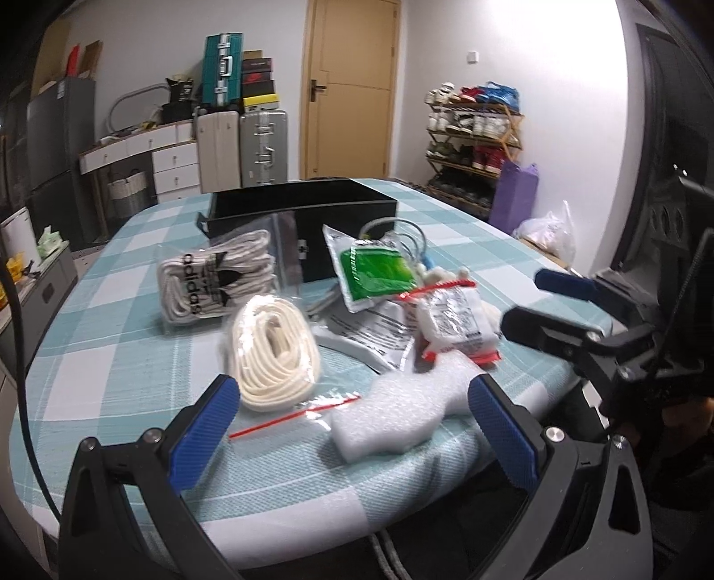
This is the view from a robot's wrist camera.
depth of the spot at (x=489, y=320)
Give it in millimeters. 190
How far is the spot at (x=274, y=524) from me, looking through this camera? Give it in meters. 0.087
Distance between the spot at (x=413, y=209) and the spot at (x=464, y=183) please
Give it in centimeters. 142.7
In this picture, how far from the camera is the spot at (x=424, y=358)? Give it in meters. 0.169
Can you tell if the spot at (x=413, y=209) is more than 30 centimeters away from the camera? Yes.
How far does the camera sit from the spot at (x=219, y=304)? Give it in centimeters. 18.5
